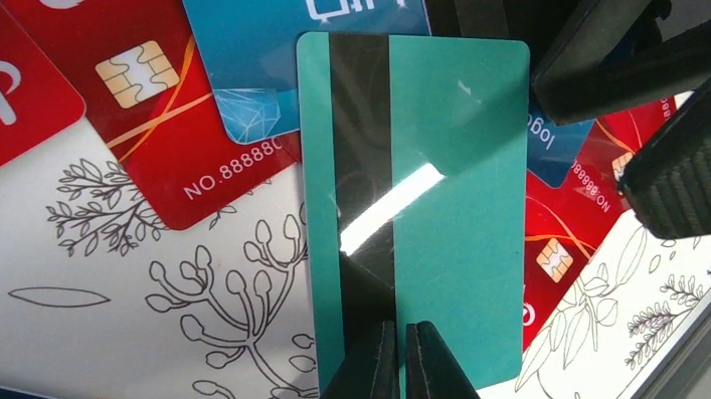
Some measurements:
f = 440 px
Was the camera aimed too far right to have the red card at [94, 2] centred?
Yes
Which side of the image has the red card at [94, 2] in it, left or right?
Left
